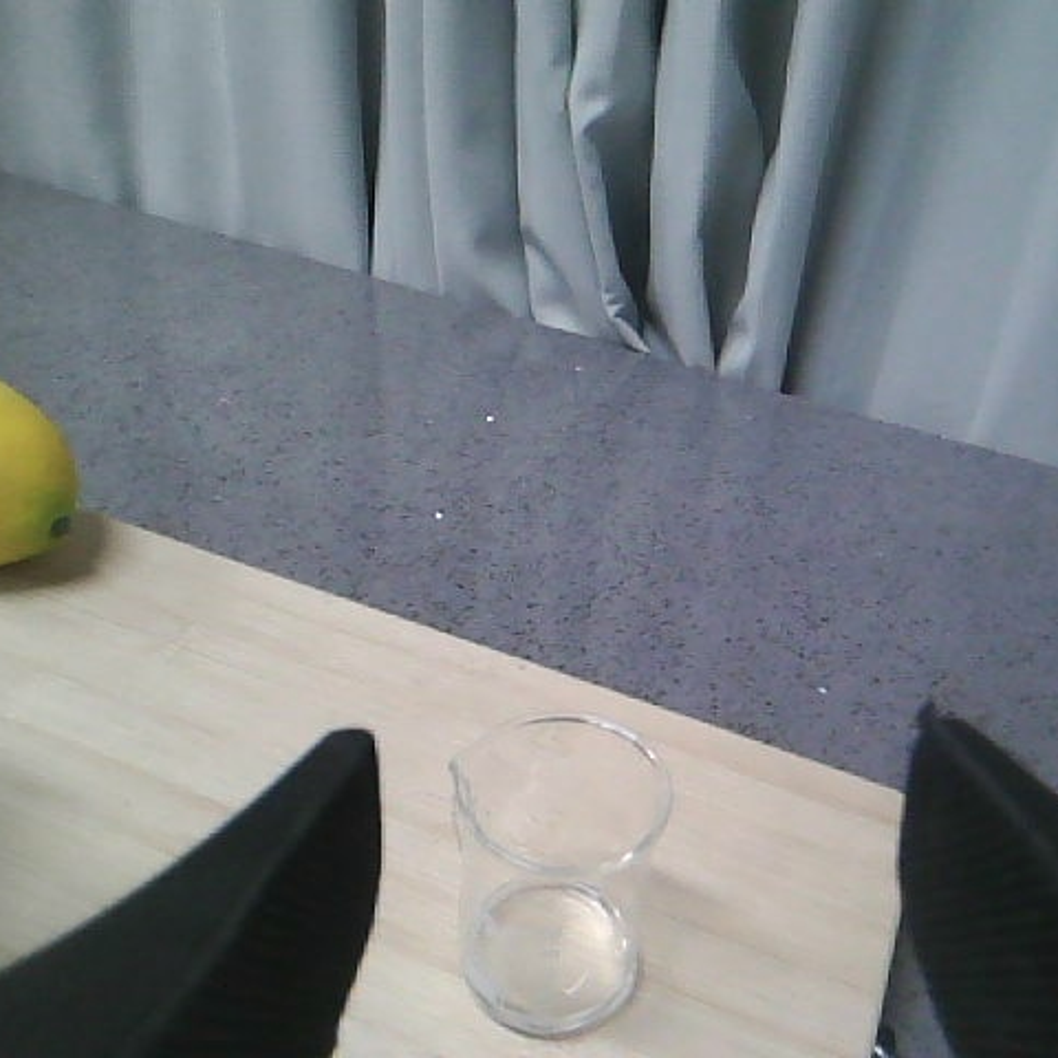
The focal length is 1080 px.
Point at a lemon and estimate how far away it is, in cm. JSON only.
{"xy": [12, 472], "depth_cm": 35.4}
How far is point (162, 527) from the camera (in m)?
0.445
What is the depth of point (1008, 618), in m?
0.469
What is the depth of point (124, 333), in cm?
59.5
